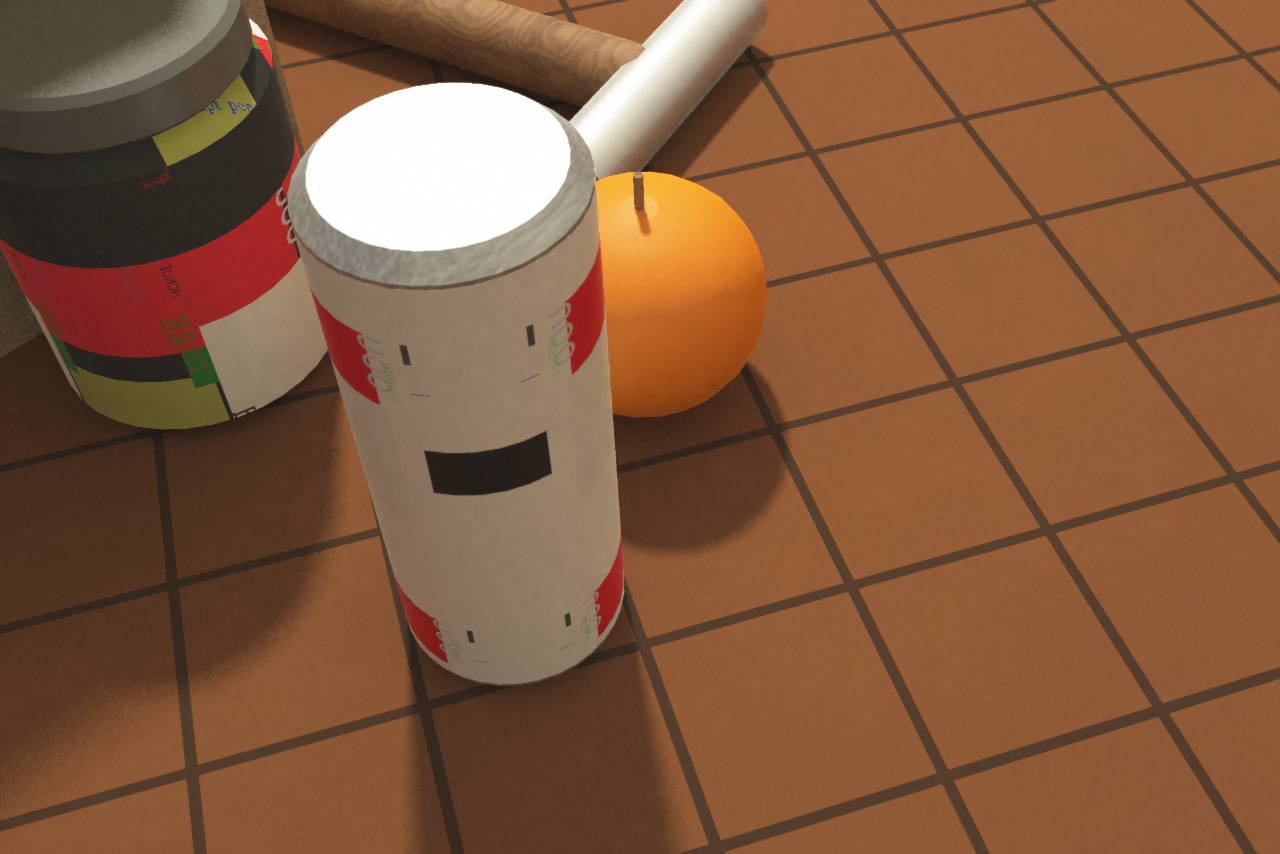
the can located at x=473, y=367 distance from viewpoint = 236 mm
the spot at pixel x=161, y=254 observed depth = 325 mm
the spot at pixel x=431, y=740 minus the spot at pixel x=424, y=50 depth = -161 mm
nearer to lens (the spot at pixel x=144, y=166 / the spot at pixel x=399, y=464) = the spot at pixel x=399, y=464
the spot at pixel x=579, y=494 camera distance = 277 mm
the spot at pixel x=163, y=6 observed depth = 316 mm
